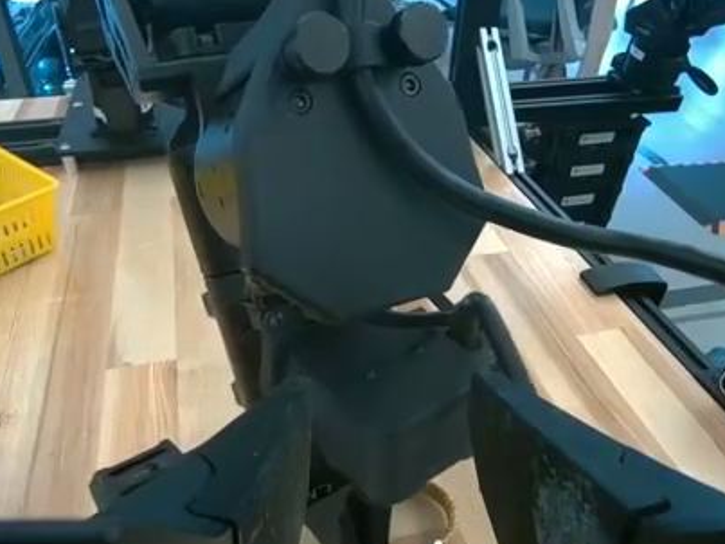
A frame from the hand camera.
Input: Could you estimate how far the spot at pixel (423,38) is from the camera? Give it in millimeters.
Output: 137 mm.
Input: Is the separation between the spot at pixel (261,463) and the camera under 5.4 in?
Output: Yes.
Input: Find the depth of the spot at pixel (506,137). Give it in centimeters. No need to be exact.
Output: 59 cm.
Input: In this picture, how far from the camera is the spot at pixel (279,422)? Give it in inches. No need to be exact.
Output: 3 in.
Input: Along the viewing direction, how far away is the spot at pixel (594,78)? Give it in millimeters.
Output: 737 mm.
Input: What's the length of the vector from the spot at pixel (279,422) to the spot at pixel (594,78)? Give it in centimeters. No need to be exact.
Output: 77 cm.
